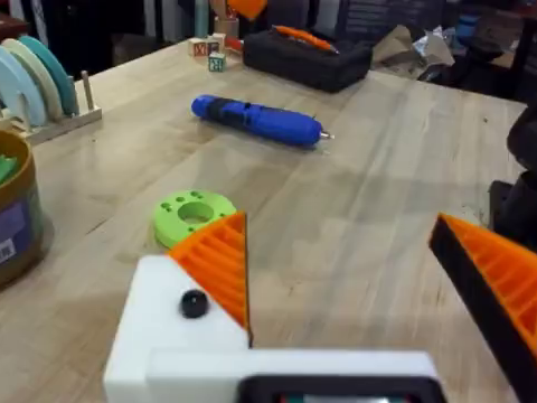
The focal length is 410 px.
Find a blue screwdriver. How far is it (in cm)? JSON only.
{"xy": [285, 127], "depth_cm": 57.9}
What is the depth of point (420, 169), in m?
0.57
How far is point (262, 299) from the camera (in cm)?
36.4
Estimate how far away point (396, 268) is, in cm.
40.9
